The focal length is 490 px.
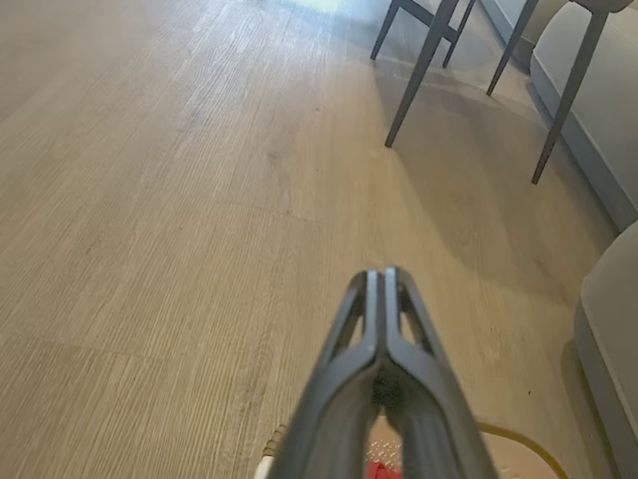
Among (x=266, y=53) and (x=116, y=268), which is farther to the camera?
(x=266, y=53)

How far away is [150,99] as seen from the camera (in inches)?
40.96

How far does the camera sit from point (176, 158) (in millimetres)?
919

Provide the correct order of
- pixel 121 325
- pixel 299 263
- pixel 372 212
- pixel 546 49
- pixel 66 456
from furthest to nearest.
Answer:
pixel 546 49 > pixel 372 212 > pixel 299 263 > pixel 121 325 > pixel 66 456

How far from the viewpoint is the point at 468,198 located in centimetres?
104.1

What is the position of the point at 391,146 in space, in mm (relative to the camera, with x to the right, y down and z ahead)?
(167, -216, 1121)

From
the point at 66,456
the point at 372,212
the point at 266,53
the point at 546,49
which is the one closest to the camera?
the point at 66,456

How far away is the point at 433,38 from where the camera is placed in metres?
1.01

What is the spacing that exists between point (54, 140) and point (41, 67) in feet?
0.85

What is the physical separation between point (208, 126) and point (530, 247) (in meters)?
0.70

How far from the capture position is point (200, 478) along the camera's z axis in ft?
1.72

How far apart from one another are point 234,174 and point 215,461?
0.52 meters

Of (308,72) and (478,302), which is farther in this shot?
(308,72)

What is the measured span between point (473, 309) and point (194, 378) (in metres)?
0.44

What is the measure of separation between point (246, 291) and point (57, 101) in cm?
55.4

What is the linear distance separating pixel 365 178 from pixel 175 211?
14.84 inches

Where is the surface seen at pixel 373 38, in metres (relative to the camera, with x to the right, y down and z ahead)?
(0.180, -0.675, 1.613)

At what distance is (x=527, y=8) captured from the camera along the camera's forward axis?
1368 mm

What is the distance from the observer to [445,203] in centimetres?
100.2

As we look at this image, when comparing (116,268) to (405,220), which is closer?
(116,268)

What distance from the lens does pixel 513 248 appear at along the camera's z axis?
37.11 inches

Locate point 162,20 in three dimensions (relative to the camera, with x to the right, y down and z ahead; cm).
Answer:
(-40.5, -57.5, 133.1)

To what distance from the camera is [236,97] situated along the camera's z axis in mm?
1124
